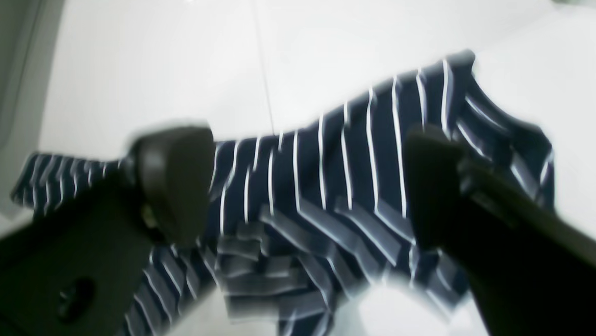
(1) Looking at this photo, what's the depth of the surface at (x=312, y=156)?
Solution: The depth is 30.7 centimeters.
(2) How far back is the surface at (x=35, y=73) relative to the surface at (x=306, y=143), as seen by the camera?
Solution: The surface at (x=35, y=73) is 25.2 centimeters farther back.
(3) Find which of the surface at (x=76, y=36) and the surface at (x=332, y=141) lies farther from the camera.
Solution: The surface at (x=76, y=36) lies farther out.
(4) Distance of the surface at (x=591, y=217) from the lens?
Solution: Approximately 21.6 centimeters.
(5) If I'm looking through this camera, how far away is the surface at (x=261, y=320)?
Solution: Roughly 29.2 centimeters.
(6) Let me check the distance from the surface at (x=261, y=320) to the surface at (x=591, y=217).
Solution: Estimated: 30.9 centimeters.
